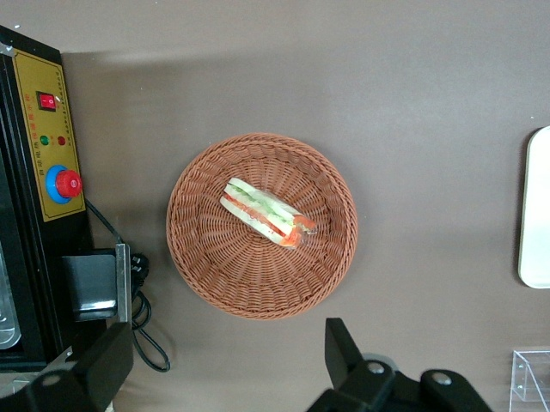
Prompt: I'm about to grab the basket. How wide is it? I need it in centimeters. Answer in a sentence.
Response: The true width of the basket is 28.9 centimetres.

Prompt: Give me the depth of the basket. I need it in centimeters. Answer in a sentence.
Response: The camera sees the basket at a depth of 56.8 centimetres.

